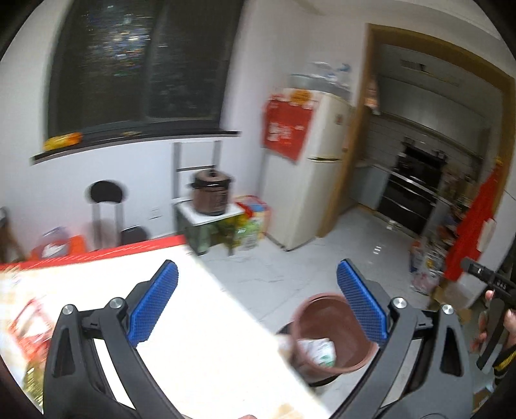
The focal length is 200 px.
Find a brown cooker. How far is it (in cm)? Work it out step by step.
Position in the image: (211, 197)
Edge pixels: (205, 215), (213, 168)
Size in pixels = √((213 − 205)² + (215 − 168)²) = 48 px
Actual size ≈ 31.5 cm
Depth = focal length × actual size / size in pixels = 200 × 31.5 / 48 = 131.2 cm
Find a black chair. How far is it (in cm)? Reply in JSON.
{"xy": [107, 191], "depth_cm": 77.8}
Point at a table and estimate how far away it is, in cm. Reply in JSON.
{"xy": [219, 348], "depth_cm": 30.7}
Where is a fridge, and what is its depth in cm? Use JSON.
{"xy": [310, 180], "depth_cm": 144.7}
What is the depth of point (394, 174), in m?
2.484
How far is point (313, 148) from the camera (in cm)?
134.5
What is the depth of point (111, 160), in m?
0.981
